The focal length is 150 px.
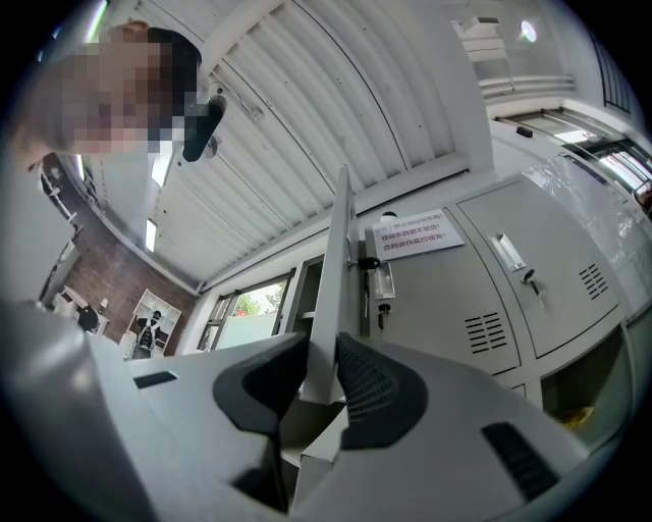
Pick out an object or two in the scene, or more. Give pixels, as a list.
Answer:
- open locker door (333,255)

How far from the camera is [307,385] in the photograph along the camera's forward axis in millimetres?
97

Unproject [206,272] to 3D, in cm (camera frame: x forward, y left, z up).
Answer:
(317.2, 292.0, -34.6)

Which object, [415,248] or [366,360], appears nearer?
[366,360]

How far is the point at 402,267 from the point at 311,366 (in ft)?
0.993

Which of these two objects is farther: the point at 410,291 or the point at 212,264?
the point at 212,264

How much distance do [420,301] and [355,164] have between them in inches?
54.18

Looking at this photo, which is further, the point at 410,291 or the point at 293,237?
the point at 293,237

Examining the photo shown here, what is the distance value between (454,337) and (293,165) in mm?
1605

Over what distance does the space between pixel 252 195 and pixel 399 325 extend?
187.3 centimetres

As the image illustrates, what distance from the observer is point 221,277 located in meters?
2.850

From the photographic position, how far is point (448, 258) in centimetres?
29.0

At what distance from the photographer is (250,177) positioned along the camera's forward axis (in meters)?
1.434

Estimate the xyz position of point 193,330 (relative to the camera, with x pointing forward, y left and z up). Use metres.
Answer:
(2.574, 2.947, -1.597)

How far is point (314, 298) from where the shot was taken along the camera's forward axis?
60.7 cm

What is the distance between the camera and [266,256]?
6.848 ft

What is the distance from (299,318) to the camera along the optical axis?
0.518m

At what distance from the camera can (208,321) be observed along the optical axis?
2.904m
